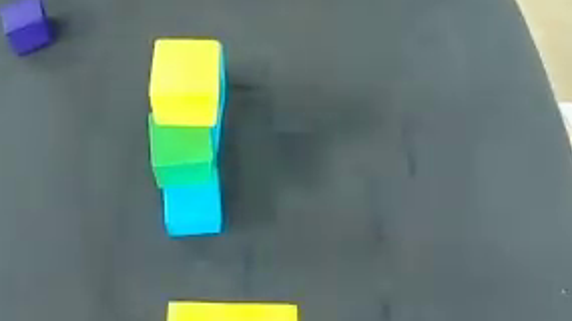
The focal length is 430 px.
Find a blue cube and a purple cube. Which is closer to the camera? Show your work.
Blue cube: pixel (195, 213), depth: about 22.9 cm
Purple cube: pixel (25, 23), depth: about 25.6 cm
Depths: 22.9 < 25.6
Closer: blue cube
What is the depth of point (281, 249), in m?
0.249
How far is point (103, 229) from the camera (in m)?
0.242
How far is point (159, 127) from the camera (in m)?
0.199
